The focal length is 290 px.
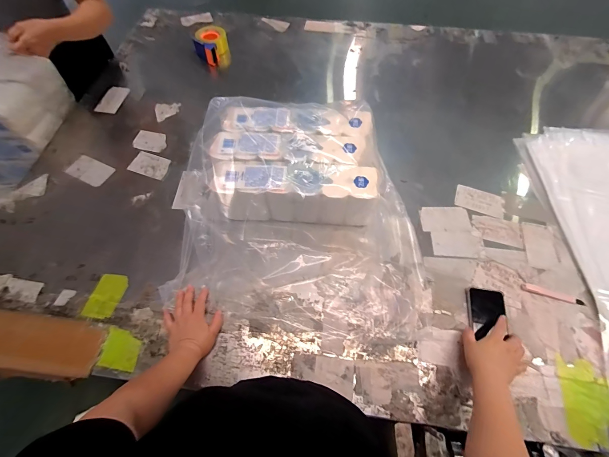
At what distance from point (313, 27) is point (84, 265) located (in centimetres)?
116.8

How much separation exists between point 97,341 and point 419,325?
69.0cm

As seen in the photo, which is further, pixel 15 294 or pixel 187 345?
pixel 15 294

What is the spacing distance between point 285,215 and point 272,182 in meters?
0.12

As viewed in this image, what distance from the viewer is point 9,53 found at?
72.2cm

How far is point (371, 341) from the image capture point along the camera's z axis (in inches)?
24.27

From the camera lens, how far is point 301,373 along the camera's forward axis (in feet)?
1.93

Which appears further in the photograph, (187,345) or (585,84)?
(585,84)

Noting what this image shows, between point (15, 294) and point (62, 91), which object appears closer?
point (15, 294)

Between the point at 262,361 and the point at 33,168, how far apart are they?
2.774 feet

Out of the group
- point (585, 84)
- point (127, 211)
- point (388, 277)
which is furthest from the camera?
point (585, 84)

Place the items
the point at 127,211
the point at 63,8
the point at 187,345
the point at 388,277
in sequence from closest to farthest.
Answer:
the point at 187,345 < the point at 388,277 < the point at 127,211 < the point at 63,8

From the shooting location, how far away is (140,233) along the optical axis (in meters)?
0.71

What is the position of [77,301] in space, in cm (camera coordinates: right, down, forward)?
(-51.1, 16.5, 64.4)

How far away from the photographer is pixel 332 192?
0.64m

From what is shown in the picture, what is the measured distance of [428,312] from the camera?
0.64 metres

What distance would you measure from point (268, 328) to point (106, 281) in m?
0.39

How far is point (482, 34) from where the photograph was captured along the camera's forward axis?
3.715 ft

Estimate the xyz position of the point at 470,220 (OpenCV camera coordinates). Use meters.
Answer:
(0.434, -0.022, 0.750)

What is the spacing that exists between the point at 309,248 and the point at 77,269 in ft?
1.82

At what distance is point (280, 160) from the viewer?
687 mm

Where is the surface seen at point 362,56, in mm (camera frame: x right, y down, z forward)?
(220, -650, 1079)

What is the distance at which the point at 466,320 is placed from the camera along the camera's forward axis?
63.2cm
